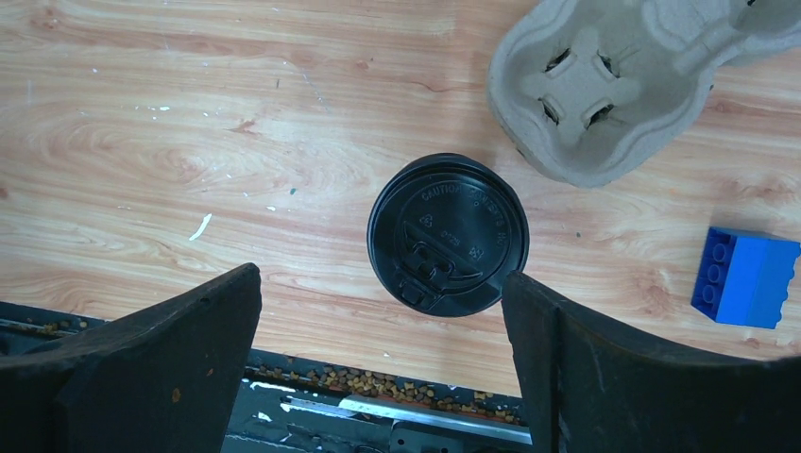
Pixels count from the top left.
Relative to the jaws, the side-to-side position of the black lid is 0.03 m to the right.
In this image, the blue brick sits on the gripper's right.
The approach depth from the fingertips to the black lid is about 0.05 m.
